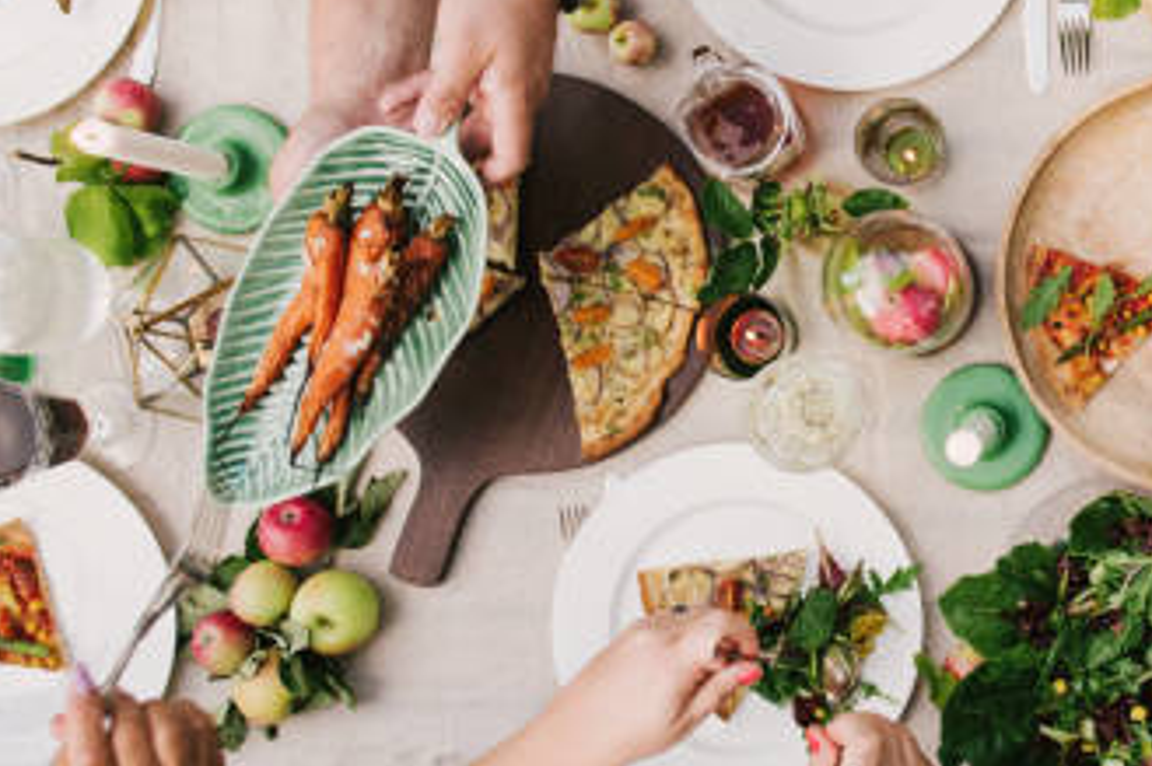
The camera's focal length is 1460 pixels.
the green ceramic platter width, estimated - 14 cm
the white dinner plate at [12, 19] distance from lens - 110 cm
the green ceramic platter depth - 97 cm
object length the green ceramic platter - 28 cm
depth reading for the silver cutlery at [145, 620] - 103 cm
